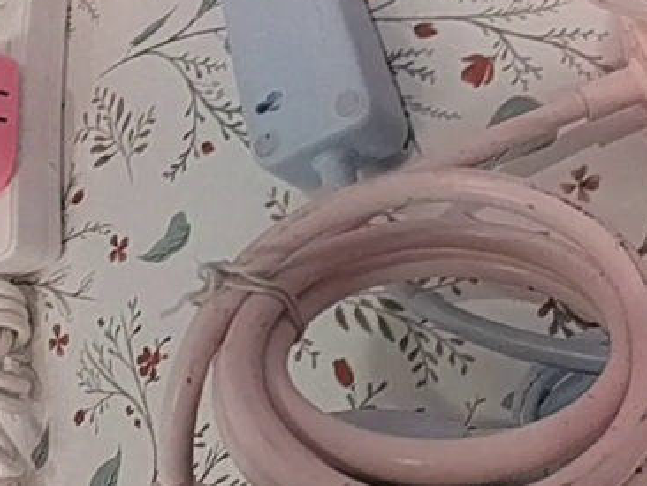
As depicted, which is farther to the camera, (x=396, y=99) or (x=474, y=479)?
(x=396, y=99)

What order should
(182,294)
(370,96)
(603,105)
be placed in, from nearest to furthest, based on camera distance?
(603,105), (370,96), (182,294)

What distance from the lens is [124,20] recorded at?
26.3 cm

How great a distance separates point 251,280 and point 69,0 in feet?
0.83

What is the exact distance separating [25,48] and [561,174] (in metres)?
0.24

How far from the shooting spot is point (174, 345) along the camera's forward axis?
220 millimetres

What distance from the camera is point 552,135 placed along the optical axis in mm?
158

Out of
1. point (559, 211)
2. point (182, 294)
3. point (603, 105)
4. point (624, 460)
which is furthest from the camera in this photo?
point (182, 294)

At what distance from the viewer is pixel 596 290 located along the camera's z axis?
98 mm

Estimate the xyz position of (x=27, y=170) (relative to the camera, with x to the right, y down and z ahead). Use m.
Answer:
(-0.130, -0.032, 0.242)

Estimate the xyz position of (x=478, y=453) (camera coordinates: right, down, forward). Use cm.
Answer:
(2.2, 3.0, 8.1)

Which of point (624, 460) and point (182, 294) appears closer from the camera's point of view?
point (624, 460)

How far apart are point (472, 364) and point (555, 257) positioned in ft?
0.23

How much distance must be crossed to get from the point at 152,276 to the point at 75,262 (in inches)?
1.95

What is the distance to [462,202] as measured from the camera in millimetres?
117

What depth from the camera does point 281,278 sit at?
0.11m

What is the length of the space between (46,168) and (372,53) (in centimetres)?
16.1

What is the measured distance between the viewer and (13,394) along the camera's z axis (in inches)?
9.47

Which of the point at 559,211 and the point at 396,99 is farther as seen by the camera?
the point at 396,99

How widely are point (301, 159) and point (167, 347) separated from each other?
9.4 centimetres

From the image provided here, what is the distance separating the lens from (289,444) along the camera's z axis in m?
0.09

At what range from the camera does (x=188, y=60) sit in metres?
0.24

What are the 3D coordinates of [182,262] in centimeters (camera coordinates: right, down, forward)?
(-5.3, 0.7, 22.4)
